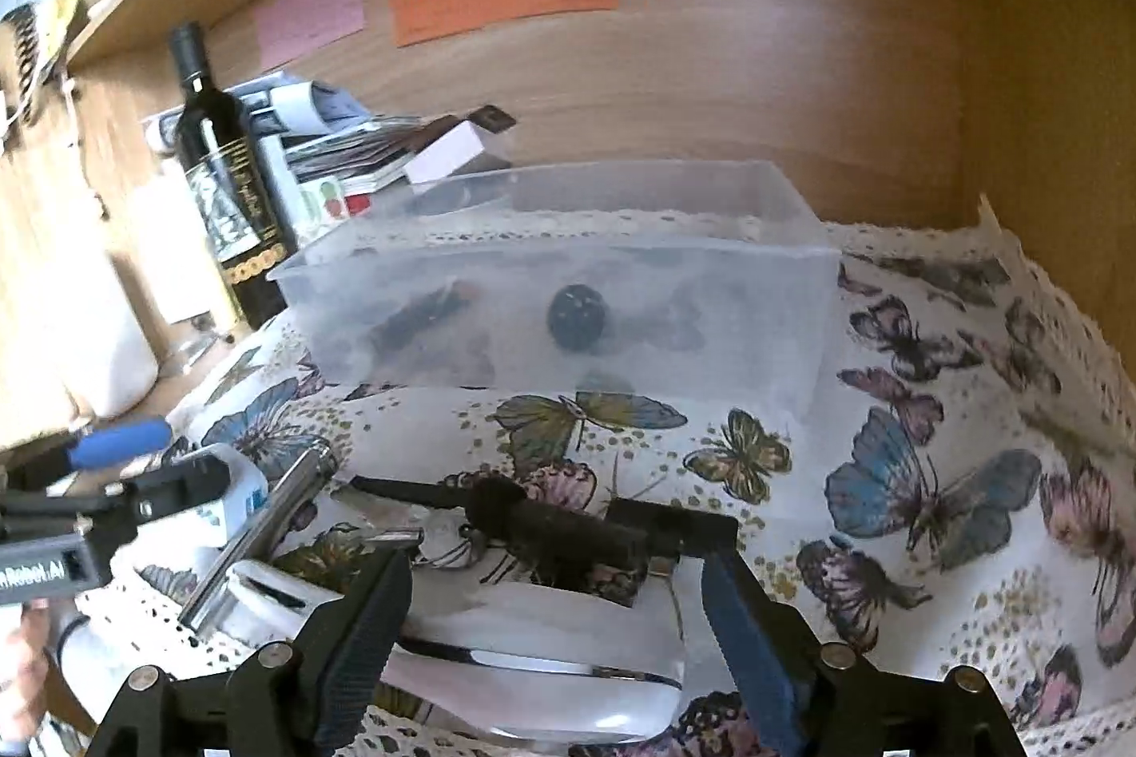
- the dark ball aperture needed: 2 centimetres
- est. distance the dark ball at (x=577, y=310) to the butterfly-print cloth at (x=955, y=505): 16 centimetres
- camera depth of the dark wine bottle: 26 centimetres
